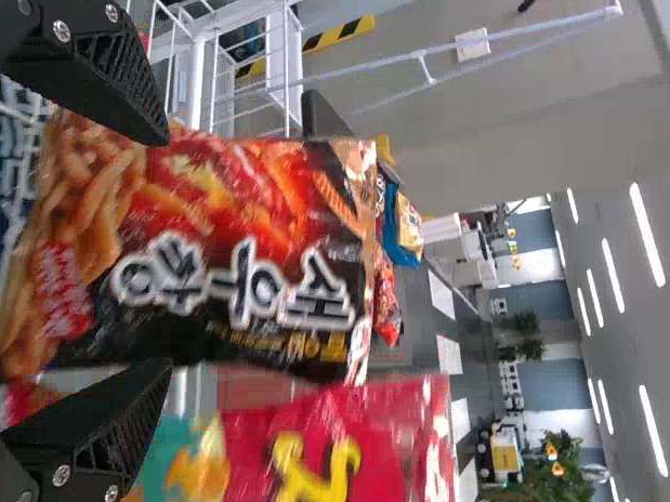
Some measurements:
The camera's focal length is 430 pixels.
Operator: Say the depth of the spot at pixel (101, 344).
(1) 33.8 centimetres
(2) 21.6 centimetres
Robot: (2)
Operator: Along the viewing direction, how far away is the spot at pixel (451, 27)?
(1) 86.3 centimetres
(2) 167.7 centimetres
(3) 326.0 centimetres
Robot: (2)
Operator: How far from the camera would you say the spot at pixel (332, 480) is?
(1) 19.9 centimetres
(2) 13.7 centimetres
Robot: (1)
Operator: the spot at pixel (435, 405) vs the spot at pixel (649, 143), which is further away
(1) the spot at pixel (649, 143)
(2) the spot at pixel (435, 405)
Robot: (1)
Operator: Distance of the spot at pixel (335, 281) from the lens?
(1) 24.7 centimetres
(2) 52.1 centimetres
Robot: (1)
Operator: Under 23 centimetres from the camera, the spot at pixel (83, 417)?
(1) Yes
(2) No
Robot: (1)
